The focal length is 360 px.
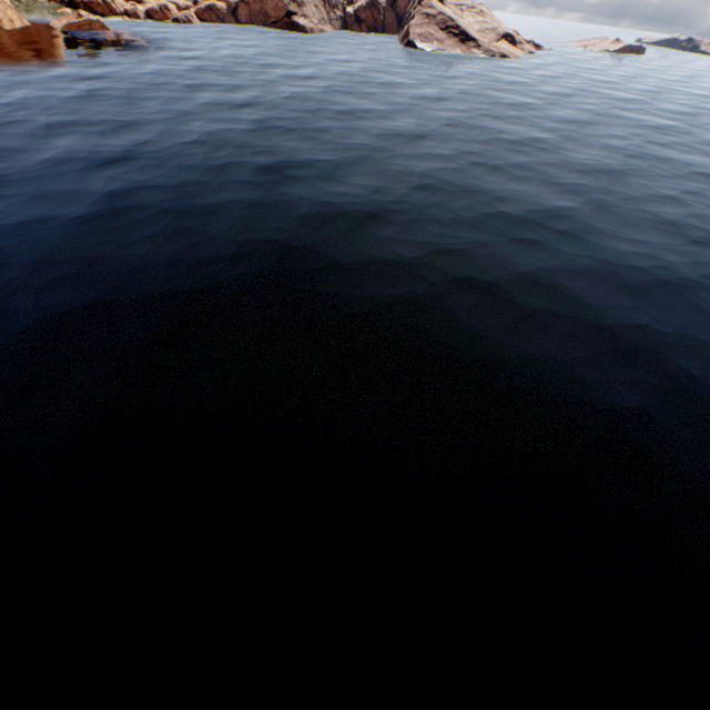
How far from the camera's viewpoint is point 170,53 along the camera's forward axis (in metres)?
57.9

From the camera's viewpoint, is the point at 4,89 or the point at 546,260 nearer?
the point at 546,260

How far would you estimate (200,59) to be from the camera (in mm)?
56719

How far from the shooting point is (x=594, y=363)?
1575cm

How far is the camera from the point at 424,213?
24719 mm

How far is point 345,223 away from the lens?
2277cm

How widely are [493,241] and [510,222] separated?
11.6ft

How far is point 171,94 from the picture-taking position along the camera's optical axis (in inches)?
1603

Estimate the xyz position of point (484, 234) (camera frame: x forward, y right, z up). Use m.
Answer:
(23.33, 8.49, 7.91)

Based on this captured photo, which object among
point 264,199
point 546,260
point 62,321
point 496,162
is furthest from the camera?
point 496,162

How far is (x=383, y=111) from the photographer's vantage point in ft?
142

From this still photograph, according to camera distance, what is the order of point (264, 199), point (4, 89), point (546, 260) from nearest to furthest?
1. point (546, 260)
2. point (264, 199)
3. point (4, 89)

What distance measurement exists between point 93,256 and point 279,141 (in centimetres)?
2161

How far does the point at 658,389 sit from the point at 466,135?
115 ft

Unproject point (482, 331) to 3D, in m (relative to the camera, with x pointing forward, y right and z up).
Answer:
(16.59, 5.94, 1.11)

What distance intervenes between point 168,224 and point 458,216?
18.8 meters

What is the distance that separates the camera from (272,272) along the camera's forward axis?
18.5 meters

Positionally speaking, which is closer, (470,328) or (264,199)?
(470,328)

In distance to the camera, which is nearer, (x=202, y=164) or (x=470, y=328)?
(x=470, y=328)

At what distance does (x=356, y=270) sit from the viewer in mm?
19219

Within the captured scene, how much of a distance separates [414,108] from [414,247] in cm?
3568

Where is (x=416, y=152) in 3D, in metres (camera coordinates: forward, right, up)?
(33.69, 5.84, 19.21)

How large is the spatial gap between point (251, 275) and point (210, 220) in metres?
6.54
